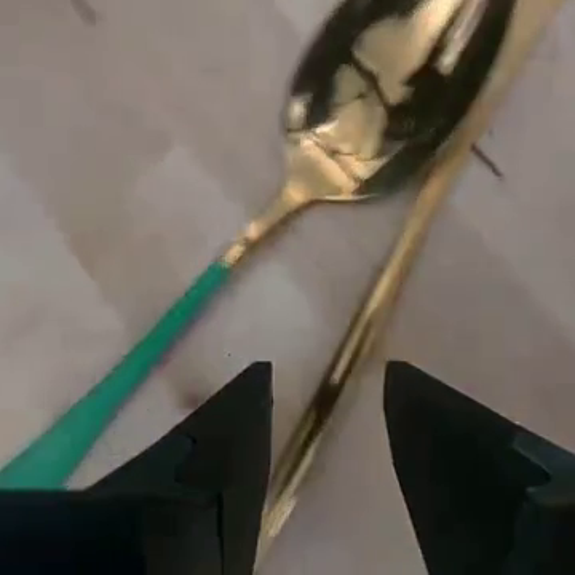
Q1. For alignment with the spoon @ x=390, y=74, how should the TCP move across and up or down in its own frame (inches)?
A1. 0.7 to the right / 2.4 up

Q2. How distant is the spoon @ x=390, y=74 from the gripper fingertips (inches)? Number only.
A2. 3.1

